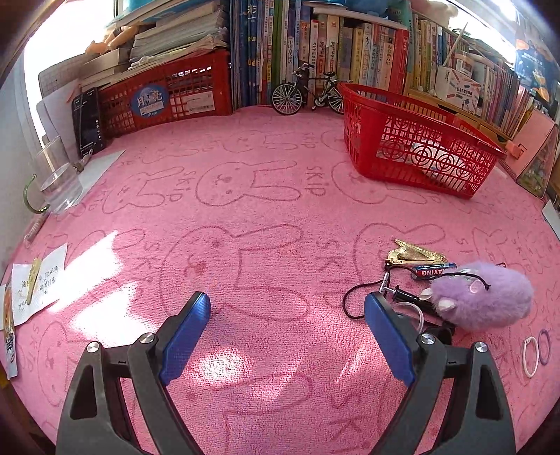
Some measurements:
Of the spot at pixel (283, 51) and the spot at pixel (242, 211), the lower depth value goes to the spot at pixel (242, 211).
The camera depth at the spot at pixel (433, 215) is 17.7 cm.
Measured from the camera, the farther of the spot at pixel (111, 321) and the spot at pixel (352, 188) is the spot at pixel (352, 188).
Measured in 3D, the distance from the spot at pixel (283, 51) to the spot at pixel (433, 215) is 39.5 cm.
Taking depth into account, the spot at pixel (242, 211) and the spot at pixel (111, 321) are 13.5 cm apart.
The 3D distance between the spot at pixel (352, 188) and the spot at pixel (288, 164) comes to 7.4 cm.
The spot at pixel (288, 164) lies at roughly 22.3 cm from the camera.
The depth of the spot at pixel (320, 348) is 10.4 cm.
